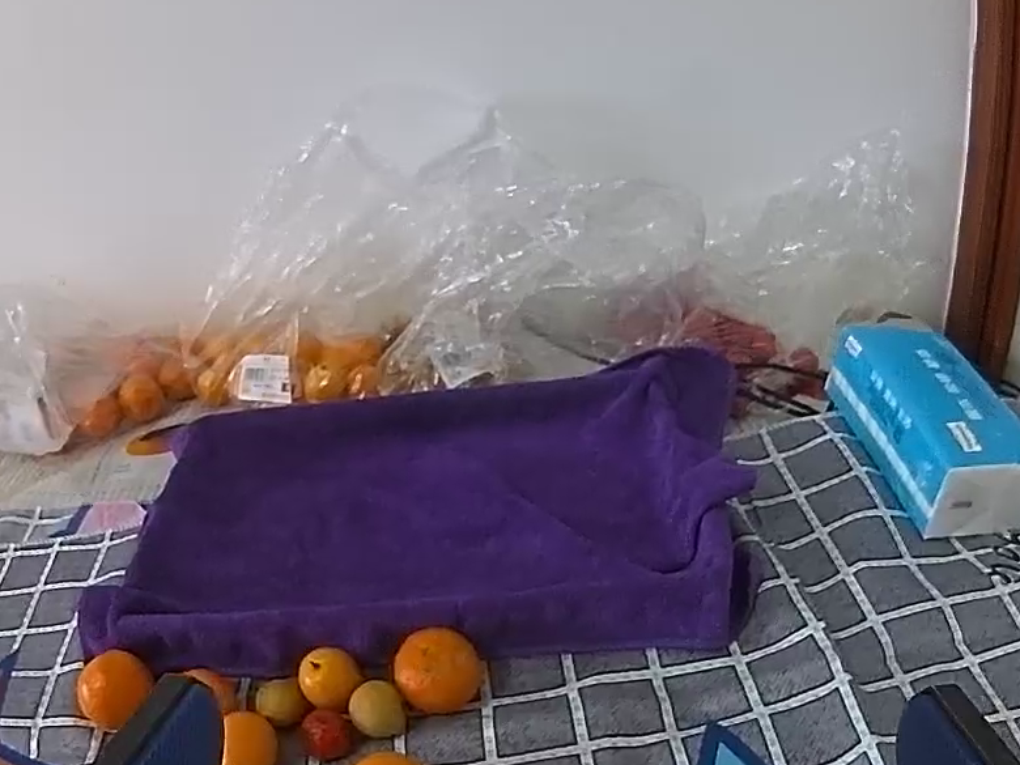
Query: Tell me the width of the oval orange fruit @ (438, 666) in the real world. Measure in cm. Use a full sentence.
Result: The oval orange fruit @ (438, 666) is approximately 4.0 cm in width.
Query: Is the purple towel @ (547, 513) nearer the camera than the oval orange fruit @ (438, 666), or is it the reverse? Use a full sentence.
Result: Between the purple towel @ (547, 513) and the oval orange fruit @ (438, 666), the one more in the foreground is the oval orange fruit.
Query: Depth to the blue tissue pack, please. Measure in cm. Use a full sentence.
Result: The blue tissue pack sits 41.1 cm from the camera.
